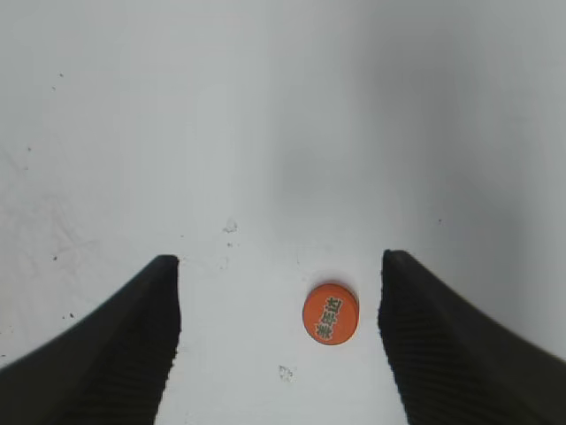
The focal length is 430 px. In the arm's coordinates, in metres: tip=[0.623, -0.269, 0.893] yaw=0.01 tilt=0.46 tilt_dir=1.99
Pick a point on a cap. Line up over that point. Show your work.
Cap: at (331, 312)
Where the gripper would land: (317, 243)
Gap right in the picture: about 0.008 m
Gap up in the picture: about -0.035 m
Picture right, in the arm's axes = (cos(yaw), sin(yaw)) = (cos(0.01), sin(0.01)) = (1.000, 0.010)
Picture up, in the arm's axes = (-sin(yaw), cos(yaw)) = (-0.010, 1.000)
Move = gap right * picture right + gap up * picture up = 0.008 * (1.000, 0.010) + (-0.035) * (-0.010, 1.000) = (0.008, -0.035) m
Goal = tip + move = (0.623, -0.269) + (0.008, -0.035) = (0.631, -0.304) m
Distance to move = sqrt(0.008^2 + (-0.035)^2) = 0.036 m
Lined up already (within 0.02 m)? 0.036 >= 0.02, so no
